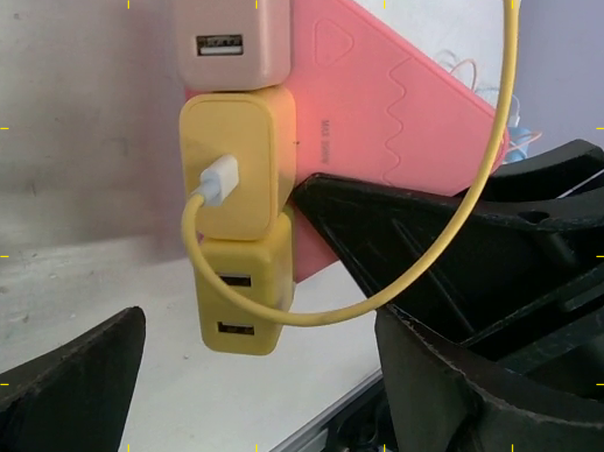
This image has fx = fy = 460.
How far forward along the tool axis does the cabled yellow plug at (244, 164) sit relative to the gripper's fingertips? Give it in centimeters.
1.9 centimeters

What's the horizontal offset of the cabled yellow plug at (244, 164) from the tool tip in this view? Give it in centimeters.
left 0.3 centimeters

